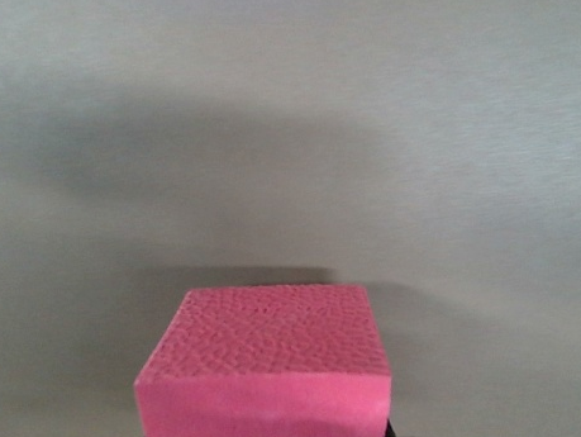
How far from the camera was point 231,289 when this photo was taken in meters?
0.157

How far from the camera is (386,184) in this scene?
7.30 inches

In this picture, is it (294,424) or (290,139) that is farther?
(290,139)

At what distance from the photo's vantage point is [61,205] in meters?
0.197

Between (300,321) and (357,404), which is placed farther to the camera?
(300,321)

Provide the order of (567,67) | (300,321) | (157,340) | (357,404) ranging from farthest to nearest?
(157,340) > (567,67) > (300,321) > (357,404)

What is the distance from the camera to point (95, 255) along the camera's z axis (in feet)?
0.652

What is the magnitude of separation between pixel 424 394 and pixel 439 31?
0.142m

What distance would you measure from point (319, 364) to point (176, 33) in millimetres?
134

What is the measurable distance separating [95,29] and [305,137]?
8.8 centimetres

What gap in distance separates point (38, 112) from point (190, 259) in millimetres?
81

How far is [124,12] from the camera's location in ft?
0.602

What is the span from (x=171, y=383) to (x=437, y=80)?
138 millimetres

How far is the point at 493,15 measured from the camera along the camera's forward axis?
173mm

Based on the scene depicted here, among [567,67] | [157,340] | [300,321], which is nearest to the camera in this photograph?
[300,321]

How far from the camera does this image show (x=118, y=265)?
0.199 meters

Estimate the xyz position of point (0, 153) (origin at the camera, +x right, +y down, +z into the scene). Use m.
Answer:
(-0.113, -0.025, 0.195)

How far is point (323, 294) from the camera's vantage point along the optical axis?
155 mm

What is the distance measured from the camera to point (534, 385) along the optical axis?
193mm

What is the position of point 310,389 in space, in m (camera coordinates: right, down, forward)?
(0.004, 0.038, 0.107)

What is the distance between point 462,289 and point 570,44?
98 mm

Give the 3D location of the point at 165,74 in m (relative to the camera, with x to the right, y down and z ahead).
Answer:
(-0.047, -0.054, 0.186)

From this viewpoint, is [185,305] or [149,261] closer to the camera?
[185,305]
